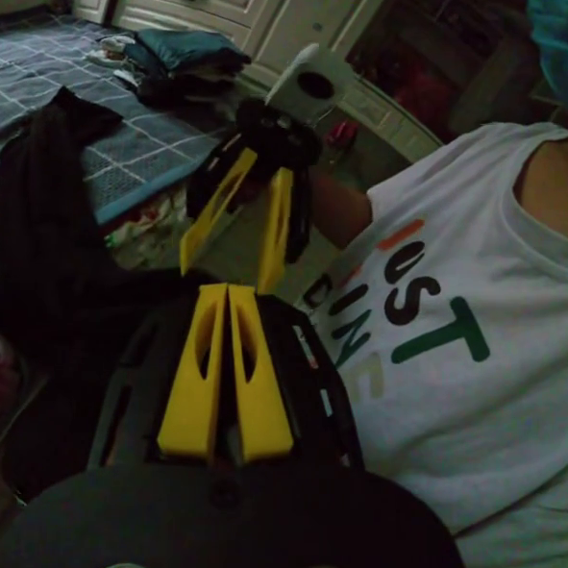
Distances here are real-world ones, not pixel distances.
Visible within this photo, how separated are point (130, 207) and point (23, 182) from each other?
0.214 meters

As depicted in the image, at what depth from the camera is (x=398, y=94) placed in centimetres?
131.2

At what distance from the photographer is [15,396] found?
21.0cm

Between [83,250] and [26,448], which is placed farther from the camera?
[83,250]

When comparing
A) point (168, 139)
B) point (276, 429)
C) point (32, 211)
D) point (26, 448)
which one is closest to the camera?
point (276, 429)

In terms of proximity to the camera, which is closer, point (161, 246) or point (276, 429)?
point (276, 429)

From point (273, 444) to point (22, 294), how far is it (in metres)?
0.381

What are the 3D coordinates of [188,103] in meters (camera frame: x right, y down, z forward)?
(-0.327, -0.685, 0.839)

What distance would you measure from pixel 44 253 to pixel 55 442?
10.61 inches

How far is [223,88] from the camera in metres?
0.867

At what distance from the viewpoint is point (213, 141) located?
2.572ft

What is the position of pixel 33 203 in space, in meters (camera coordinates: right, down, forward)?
(-0.406, -0.139, 0.305)

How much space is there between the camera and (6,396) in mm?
196

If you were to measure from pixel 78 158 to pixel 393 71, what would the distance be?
1782mm

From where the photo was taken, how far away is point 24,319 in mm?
238

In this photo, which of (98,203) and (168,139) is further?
(168,139)

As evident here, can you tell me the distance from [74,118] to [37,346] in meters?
0.600

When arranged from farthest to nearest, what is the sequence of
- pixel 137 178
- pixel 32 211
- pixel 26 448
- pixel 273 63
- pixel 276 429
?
1. pixel 273 63
2. pixel 137 178
3. pixel 32 211
4. pixel 26 448
5. pixel 276 429

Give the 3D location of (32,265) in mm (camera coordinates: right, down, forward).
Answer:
(-343, -27, 264)

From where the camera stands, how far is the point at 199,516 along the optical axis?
0.129ft

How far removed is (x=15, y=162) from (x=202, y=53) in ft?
2.271

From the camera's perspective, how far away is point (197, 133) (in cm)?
77.1

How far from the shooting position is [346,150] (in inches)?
58.23
